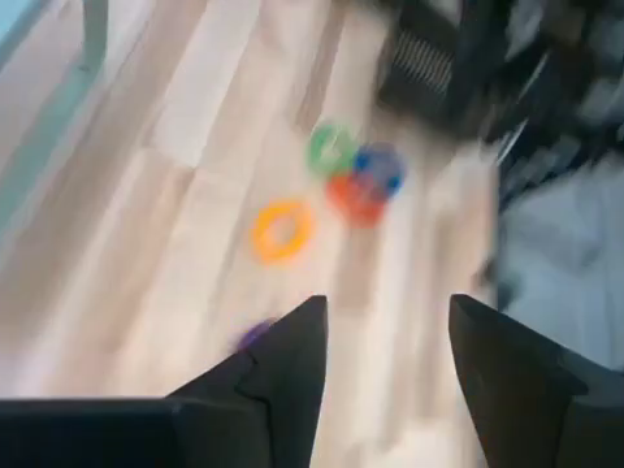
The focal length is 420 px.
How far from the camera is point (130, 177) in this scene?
0.326 m

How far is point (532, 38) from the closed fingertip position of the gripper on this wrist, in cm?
21.6

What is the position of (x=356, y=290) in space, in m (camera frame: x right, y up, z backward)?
(0.042, -0.051, -0.380)

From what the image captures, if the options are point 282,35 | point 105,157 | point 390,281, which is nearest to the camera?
point 105,157

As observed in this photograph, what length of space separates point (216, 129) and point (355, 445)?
0.938ft

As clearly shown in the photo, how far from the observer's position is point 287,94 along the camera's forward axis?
0.417 meters

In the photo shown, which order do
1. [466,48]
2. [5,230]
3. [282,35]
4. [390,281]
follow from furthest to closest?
1. [282,35]
2. [390,281]
3. [5,230]
4. [466,48]

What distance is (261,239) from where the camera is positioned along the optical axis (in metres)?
0.356

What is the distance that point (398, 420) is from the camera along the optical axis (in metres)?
0.355

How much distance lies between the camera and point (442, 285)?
426 mm

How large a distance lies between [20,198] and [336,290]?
236 millimetres

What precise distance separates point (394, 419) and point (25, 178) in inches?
12.99

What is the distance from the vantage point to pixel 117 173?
322 mm

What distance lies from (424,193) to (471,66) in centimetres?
20.7

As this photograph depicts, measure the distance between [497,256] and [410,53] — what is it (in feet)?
0.872

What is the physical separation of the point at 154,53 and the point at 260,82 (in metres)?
0.093

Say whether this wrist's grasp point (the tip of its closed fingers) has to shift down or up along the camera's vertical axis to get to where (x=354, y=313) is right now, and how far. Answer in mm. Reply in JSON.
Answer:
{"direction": "down", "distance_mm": 51}

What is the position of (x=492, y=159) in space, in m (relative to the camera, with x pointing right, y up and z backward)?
(0.238, 0.099, -0.534)

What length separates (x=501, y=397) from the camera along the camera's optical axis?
74 millimetres

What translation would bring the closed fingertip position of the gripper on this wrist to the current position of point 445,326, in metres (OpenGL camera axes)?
(0.113, -0.073, -0.304)

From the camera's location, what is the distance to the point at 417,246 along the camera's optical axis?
42.9 cm

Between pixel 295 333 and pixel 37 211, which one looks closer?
pixel 295 333

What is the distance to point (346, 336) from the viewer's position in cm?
36.1

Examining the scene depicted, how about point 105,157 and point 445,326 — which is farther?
point 445,326

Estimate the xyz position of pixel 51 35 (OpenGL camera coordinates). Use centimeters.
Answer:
(-19.3, 14.8, -33.4)

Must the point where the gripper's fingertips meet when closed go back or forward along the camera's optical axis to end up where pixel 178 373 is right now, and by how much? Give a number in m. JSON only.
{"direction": "forward", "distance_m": 0.188}

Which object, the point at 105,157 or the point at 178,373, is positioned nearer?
the point at 178,373
